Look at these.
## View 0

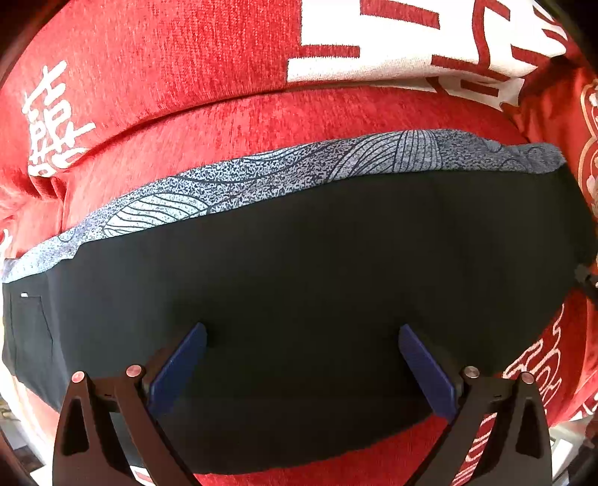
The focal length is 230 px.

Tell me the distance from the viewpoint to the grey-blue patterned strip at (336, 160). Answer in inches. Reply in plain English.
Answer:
5 inches.
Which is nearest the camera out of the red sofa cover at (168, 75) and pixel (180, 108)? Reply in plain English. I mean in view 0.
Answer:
The red sofa cover at (168, 75) is nearer.
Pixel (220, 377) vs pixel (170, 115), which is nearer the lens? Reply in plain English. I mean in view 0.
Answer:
Closer: pixel (220, 377)
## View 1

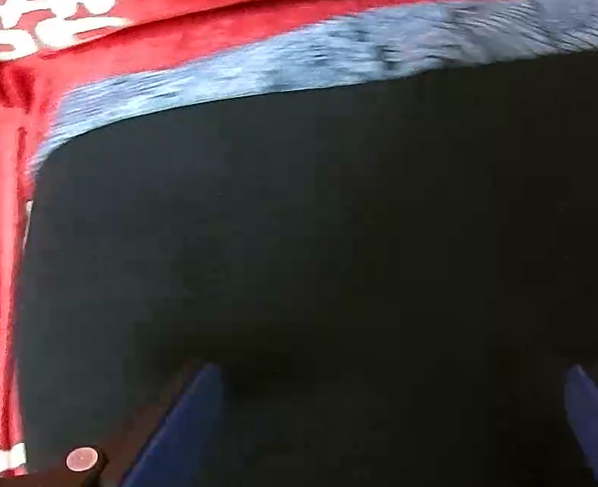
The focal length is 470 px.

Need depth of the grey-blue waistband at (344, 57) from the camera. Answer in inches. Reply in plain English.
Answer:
Close to 6 inches.
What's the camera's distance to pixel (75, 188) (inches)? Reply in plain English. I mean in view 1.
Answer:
The camera is 6 inches from pixel (75, 188).
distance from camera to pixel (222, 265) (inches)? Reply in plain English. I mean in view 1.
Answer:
Somewhere near 5 inches.
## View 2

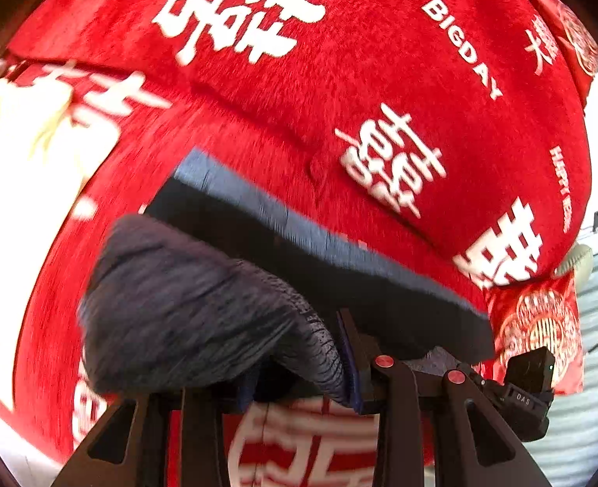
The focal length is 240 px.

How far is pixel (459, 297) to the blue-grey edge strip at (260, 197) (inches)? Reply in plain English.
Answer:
Estimated: 18 inches.
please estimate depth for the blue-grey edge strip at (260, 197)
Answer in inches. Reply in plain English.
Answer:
Depth: 11 inches.
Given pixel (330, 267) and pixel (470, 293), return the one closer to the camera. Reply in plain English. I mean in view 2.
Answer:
Pixel (330, 267) is closer to the camera.
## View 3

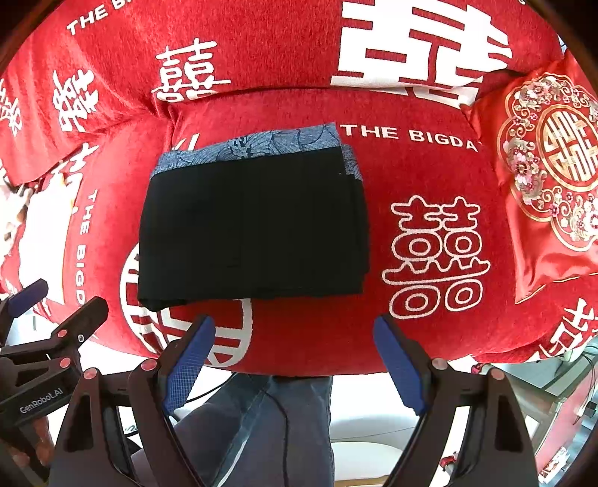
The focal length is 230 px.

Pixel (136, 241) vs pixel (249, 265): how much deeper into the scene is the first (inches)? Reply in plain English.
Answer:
Depth difference is 4 inches.
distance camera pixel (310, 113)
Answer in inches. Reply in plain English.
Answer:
Estimated at 13 inches.
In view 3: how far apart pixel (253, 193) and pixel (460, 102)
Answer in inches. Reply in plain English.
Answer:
About 20 inches.
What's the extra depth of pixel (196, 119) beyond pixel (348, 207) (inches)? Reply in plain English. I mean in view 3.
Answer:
Around 6 inches, I think.
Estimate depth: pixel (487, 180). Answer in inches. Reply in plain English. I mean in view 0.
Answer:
Pixel (487, 180) sits about 5 inches away.
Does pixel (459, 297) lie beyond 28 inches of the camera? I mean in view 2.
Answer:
No.
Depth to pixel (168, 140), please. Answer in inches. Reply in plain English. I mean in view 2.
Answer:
Pixel (168, 140) sits about 9 inches away.
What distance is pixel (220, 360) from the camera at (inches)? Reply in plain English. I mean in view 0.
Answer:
Its depth is about 4 inches.
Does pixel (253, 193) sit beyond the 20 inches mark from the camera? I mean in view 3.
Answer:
No.
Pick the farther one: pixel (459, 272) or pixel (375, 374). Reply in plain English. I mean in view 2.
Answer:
The farther one is pixel (459, 272).
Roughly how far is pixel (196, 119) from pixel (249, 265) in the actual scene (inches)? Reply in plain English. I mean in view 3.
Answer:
Just about 14 inches.
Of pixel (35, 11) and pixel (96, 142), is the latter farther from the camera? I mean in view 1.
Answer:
No.
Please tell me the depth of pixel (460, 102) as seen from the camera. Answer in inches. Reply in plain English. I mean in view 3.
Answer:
13 inches, roughly.
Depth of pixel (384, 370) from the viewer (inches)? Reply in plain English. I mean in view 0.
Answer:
Around 4 inches.
